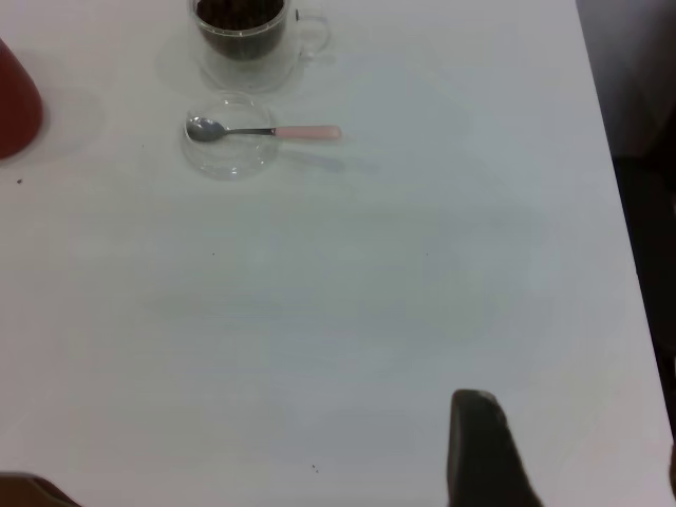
How far into the scene is pixel 279,227, counting from the camera in cm?
52.2 cm.

Which is the more distant of pixel 654,30 and pixel 104,300?
Pixel 654,30.

camera distance: pixel 151,76 less than pixel 335,265? (yes/no)
No.

the depth at pixel 108,57 in cm?
60.1 cm.

Can you tell how far pixel 476,264 is from the camera in cm?
50.8 cm.

Between pixel 476,264 and pixel 151,76, what's the distance in cm?
33.8 cm.

